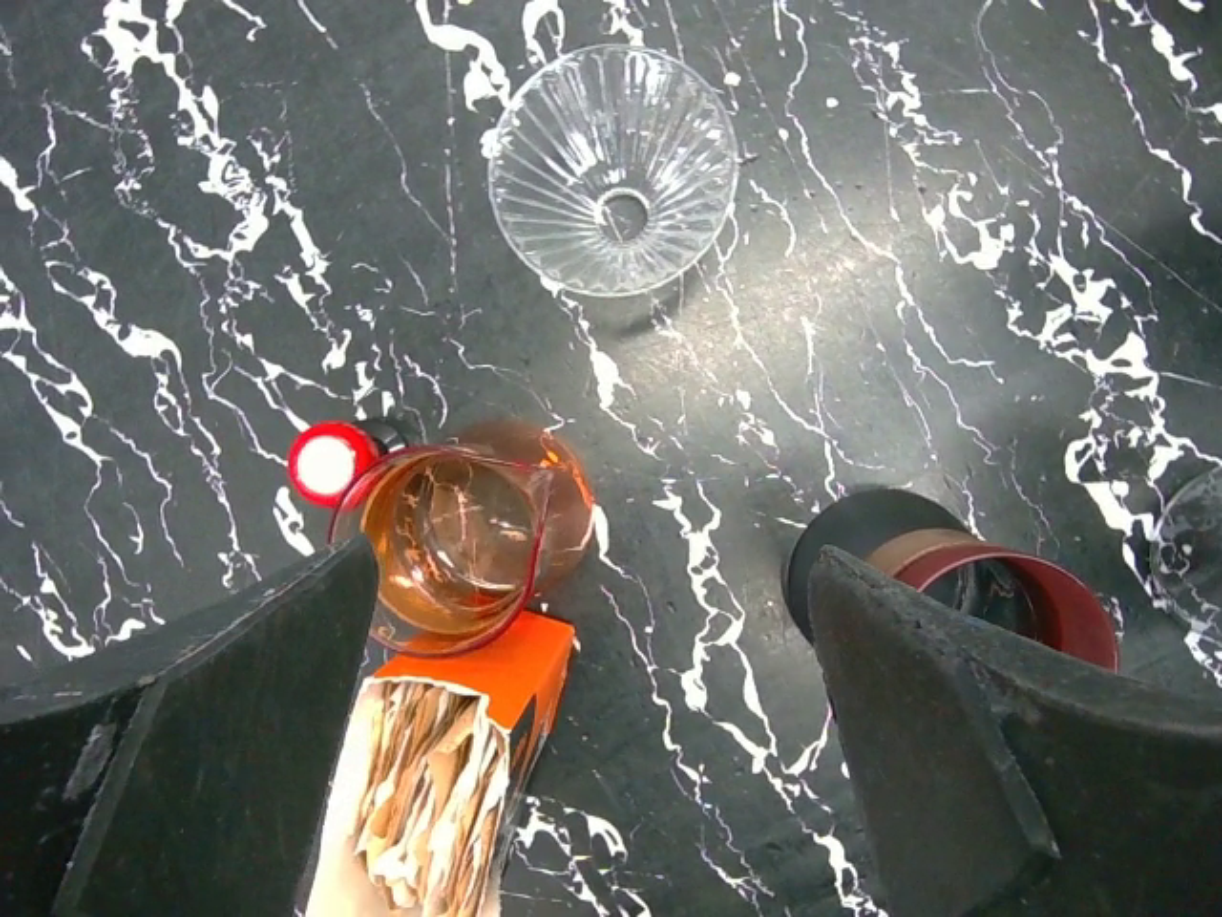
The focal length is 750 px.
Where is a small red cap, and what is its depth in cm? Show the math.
Pixel: (333, 453)
Edge pixels: (298, 492), (356, 426)
Size in pixels = √((356 - 298)² + (492 - 426)²) = 88 px
True size ≈ 3.6 cm
Distance = focal length · true size / size in pixels = 750 · 3.6 / 88 = 30.7 cm
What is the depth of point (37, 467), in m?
0.394
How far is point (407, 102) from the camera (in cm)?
37.0
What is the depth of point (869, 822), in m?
0.114
